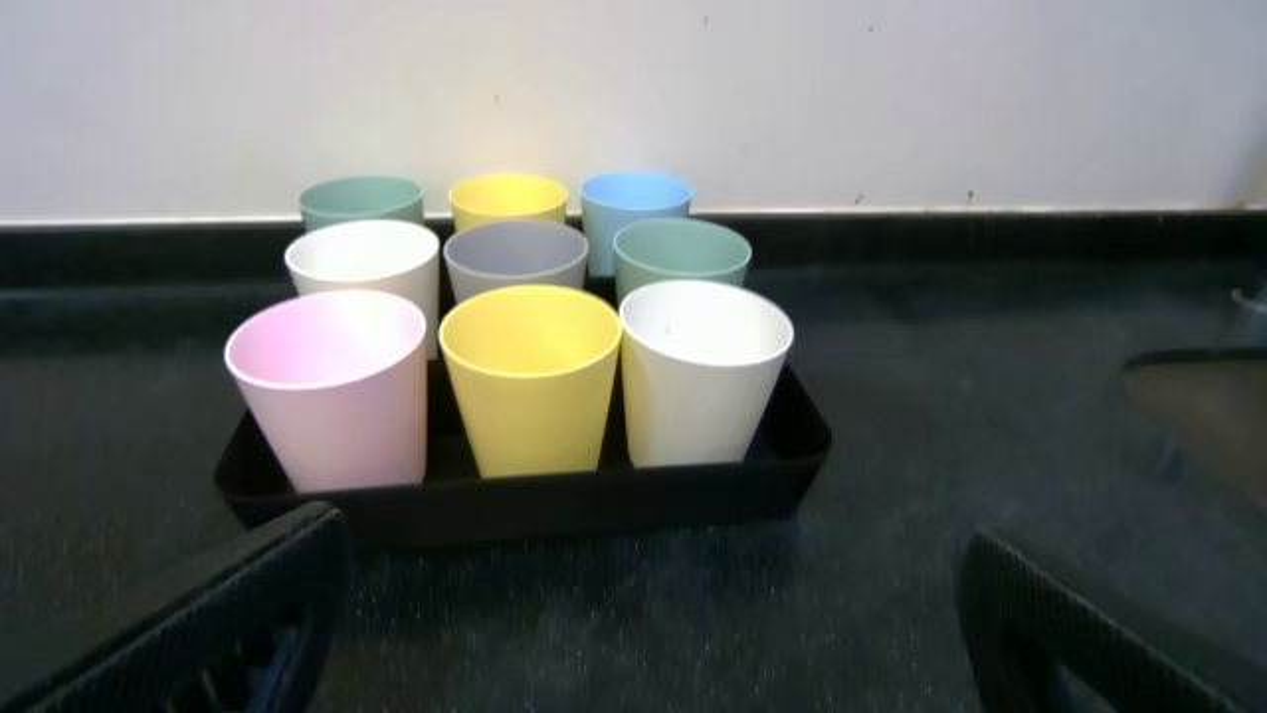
1. How much is the width of the yellow cup at x=529, y=335 in inches? Digits only.
2.5
2. What's the z-distance of the yellow cup at x=529, y=335 from the camera in inches? Digits only.
11.9
3. The shallow black tray at x=460, y=508 to the white cup at x=693, y=337, how far in inches? Digits only.
5.1
4. Planning a pinch grasp on the white cup at x=693, y=337: how wide is it in inches? Digits only.
2.6
